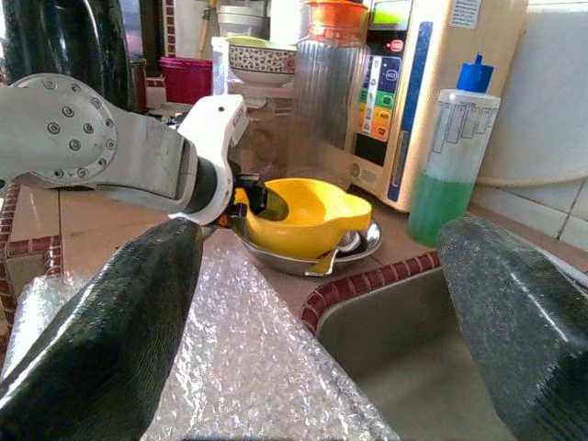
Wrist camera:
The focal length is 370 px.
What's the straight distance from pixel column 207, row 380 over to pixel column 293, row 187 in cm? 23.6 centimeters
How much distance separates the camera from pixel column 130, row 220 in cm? 43.5 centimeters
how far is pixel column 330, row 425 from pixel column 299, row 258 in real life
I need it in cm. 16.0 centimeters
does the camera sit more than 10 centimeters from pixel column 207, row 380 yes
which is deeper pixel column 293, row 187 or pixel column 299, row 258 pixel column 293, row 187
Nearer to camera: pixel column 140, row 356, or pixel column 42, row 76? pixel column 140, row 356
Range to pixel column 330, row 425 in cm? 19.6 centimeters
